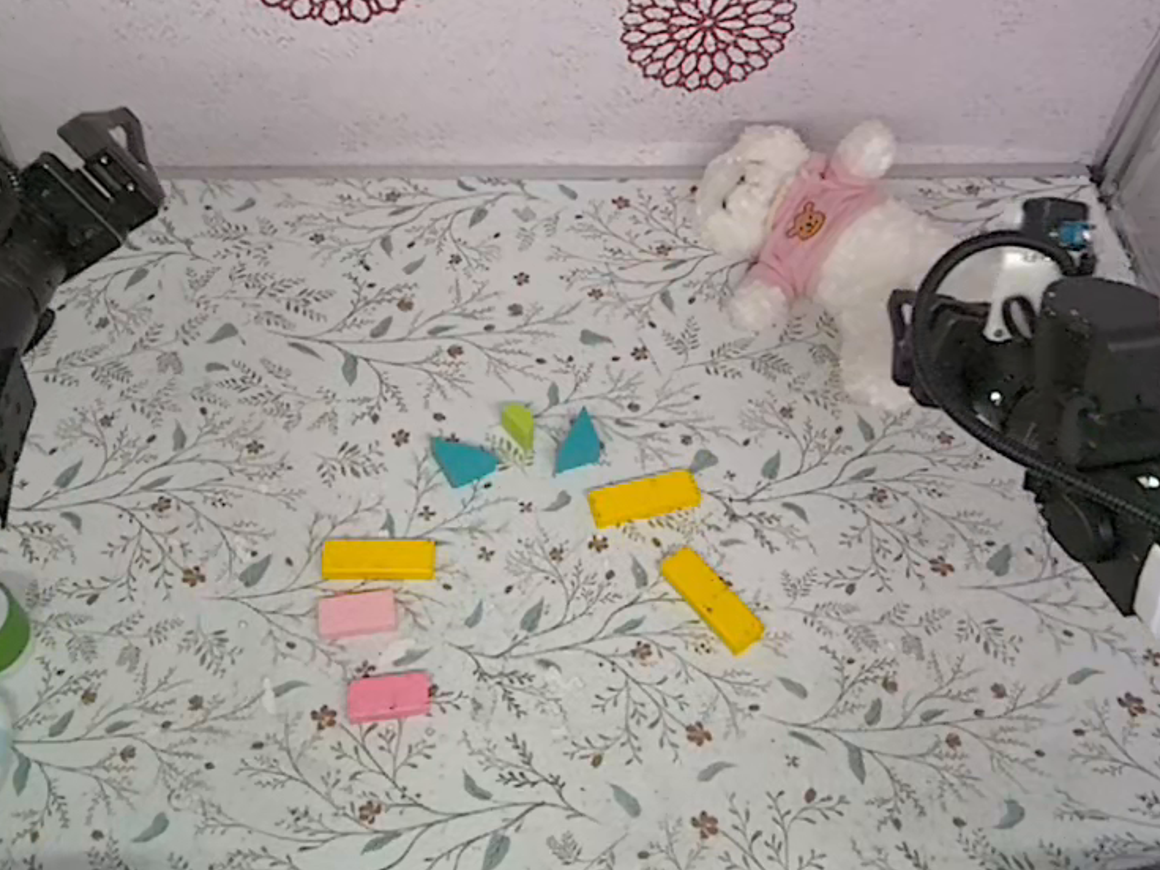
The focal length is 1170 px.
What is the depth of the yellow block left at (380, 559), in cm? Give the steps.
Actual span ≈ 10.1 cm
Opposite edges: (318, 559), (442, 559)
Span in the image = 442 - 318 = 124 px
Depth = focal length × actual span / span in the image = 1170 × 10.1 / 124 = 95.3 cm
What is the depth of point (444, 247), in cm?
118.3
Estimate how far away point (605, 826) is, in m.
0.83
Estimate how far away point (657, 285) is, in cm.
115.3
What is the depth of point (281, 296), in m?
1.14
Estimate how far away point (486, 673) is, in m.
0.90
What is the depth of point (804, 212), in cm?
109.3
